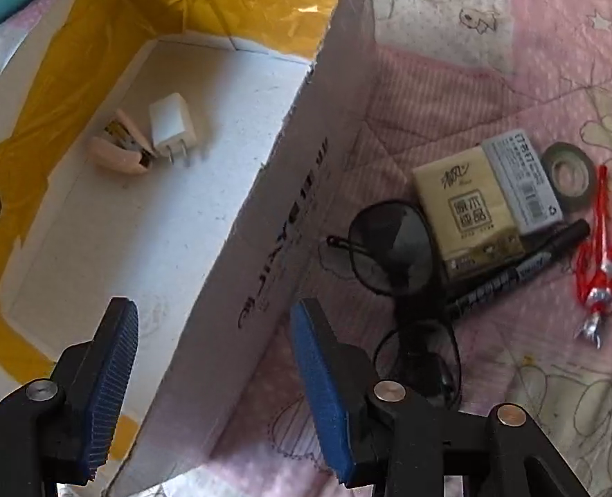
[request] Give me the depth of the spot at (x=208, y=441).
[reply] 23.5cm from the camera.
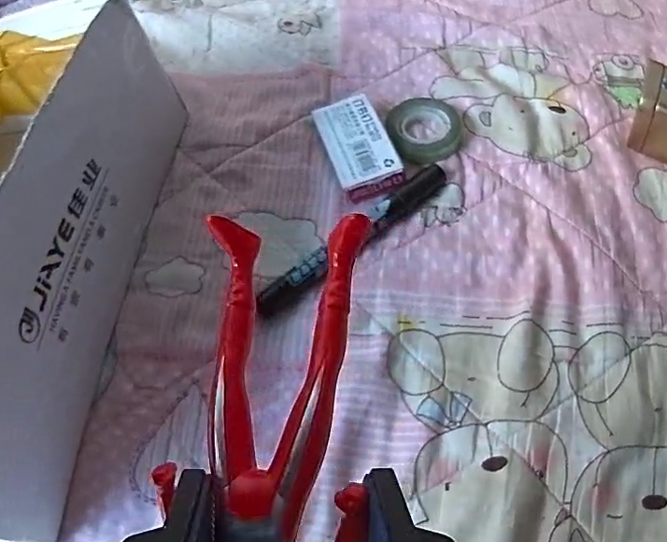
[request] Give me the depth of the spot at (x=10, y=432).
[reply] 23.4cm from the camera.
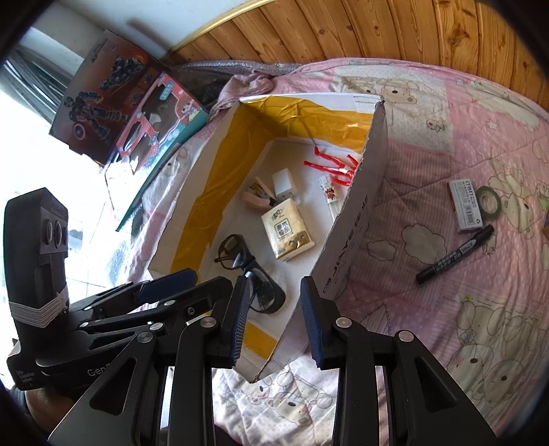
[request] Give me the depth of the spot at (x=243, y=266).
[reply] 30.0cm from the camera.
